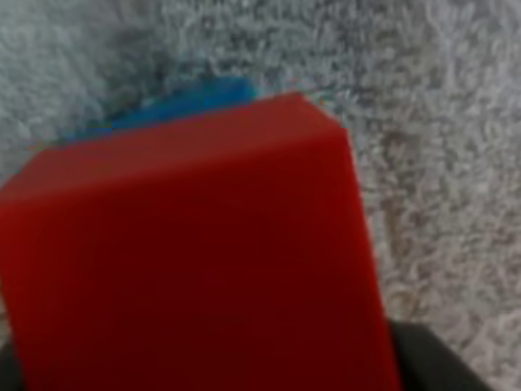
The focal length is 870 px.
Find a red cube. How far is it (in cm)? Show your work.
Pixel: (195, 276)
Edges: (14, 339), (374, 263)
Apparent span = √((374 − 14)² + (339 − 263)²) = 368 px
Real span ≈ 3.7 cm
Distance = focal length × real span ÷ apparent span = 870 × 3.7 ÷ 368 = 8.7 cm
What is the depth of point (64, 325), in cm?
8.7
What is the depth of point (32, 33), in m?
0.148
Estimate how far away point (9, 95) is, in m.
0.149
